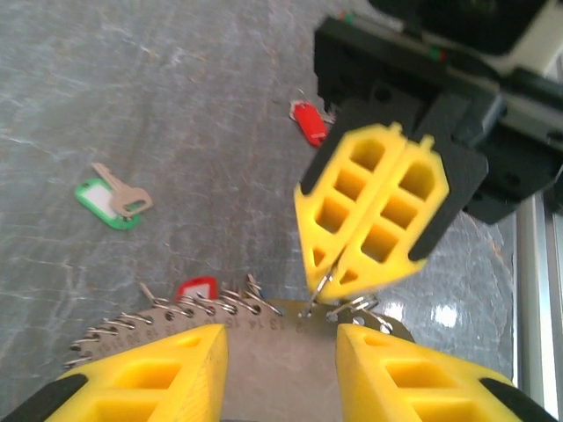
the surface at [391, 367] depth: 71 mm
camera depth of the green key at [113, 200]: 230 mm
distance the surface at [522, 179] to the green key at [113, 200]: 226 mm
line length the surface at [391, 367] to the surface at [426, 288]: 192 mm
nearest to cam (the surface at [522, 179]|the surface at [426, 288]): the surface at [522, 179]
